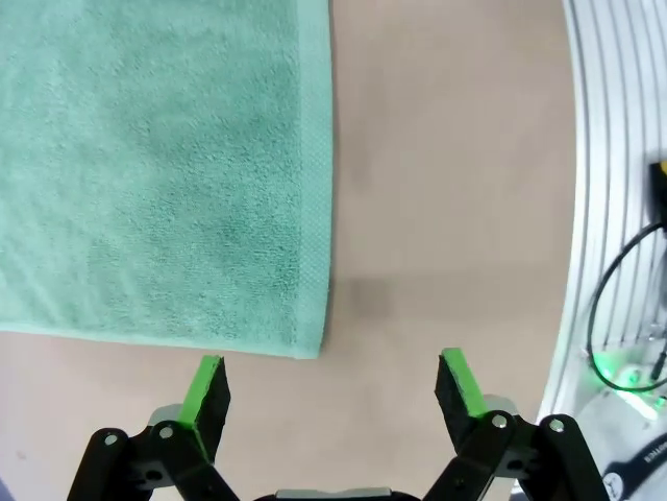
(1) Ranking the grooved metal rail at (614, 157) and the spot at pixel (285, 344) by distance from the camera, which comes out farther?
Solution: From the camera's viewpoint, the farther of the grooved metal rail at (614, 157) and the spot at pixel (285, 344) is the grooved metal rail at (614, 157).
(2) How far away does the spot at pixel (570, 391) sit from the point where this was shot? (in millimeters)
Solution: Measured from the camera, the spot at pixel (570, 391) is 381 mm away.
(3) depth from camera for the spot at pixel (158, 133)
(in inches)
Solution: The camera sees the spot at pixel (158, 133) at a depth of 7.4 in.
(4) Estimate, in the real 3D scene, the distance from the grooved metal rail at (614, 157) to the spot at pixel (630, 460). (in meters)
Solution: The 3D distance between the grooved metal rail at (614, 157) and the spot at pixel (630, 460) comes to 0.327 m.
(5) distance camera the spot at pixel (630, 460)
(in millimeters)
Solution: The spot at pixel (630, 460) has a depth from the camera of 268 mm.
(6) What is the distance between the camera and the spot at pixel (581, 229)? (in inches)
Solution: The distance from the camera to the spot at pixel (581, 229) is 13.0 in.
